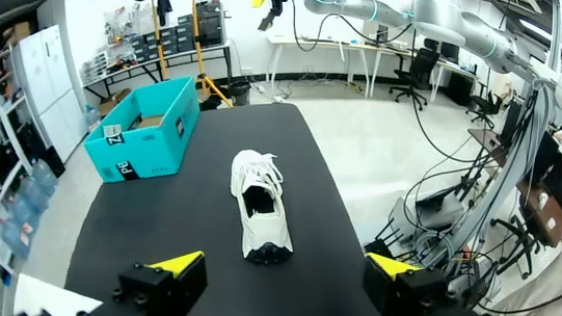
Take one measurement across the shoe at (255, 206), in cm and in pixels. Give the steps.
Real size ~ 7.5 cm
Edges: (239, 209), (283, 203)
Size in the image = sqrt((283 - 239)**2 + (209 - 203)**2) = 44 px
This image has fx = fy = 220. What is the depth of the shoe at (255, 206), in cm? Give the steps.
Depth = focal length * real size / size in the image = 220 * 7.5 / 44 = 37.5 cm
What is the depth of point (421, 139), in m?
2.118
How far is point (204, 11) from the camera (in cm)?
196.7
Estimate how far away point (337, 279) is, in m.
0.362
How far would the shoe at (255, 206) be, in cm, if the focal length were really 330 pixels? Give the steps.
Depth = focal length * real size / size in the image = 330 * 7.5 / 44 = 56.2 cm
